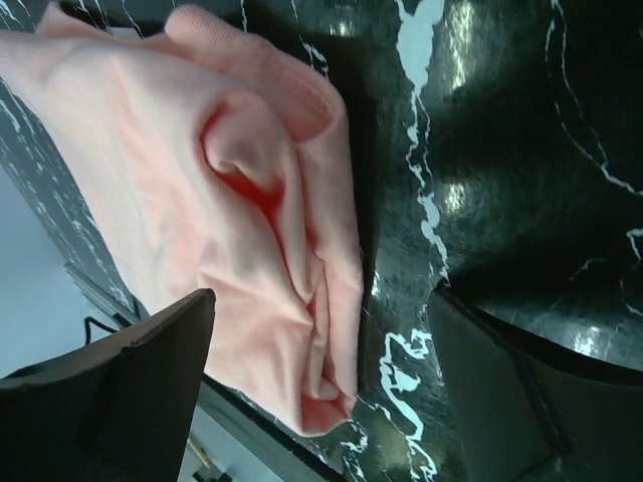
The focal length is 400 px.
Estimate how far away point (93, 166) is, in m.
0.217
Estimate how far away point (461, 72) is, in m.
0.100
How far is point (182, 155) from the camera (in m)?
0.122
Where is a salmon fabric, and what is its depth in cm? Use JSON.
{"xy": [202, 143], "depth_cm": 11.1}
